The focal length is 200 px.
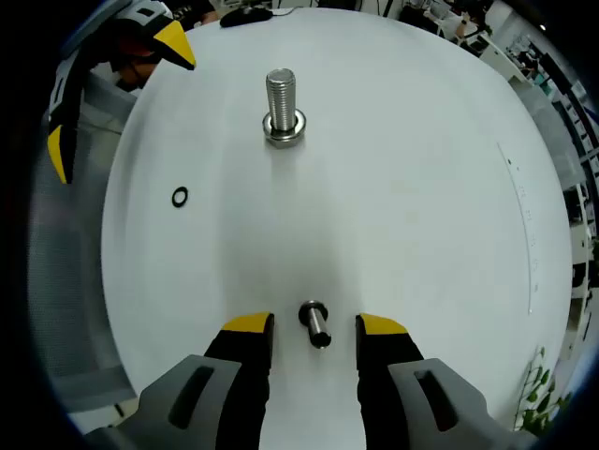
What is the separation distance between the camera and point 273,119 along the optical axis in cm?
13.4

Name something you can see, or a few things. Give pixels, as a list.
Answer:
- small upright bolt (313, 322)

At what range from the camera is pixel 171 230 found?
142 millimetres

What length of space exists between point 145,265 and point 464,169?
0.344 m

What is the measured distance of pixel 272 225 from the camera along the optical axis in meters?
0.146

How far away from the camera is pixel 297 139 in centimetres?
15.8

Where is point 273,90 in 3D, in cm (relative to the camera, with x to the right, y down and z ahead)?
(-2.1, -8.9, 10.3)

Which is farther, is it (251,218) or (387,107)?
(387,107)

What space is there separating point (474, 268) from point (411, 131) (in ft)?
0.513

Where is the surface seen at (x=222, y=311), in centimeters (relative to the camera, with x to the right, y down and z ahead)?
(-6.4, 6.2, 13.2)

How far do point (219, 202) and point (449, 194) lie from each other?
0.213 metres

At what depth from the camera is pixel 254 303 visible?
0.135 metres

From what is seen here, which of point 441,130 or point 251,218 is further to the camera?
point 441,130

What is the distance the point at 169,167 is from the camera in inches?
6.01

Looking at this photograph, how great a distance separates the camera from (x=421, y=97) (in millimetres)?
185

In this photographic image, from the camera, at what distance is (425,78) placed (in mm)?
197

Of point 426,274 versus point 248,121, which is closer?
point 426,274

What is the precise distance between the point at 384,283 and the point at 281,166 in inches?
4.86
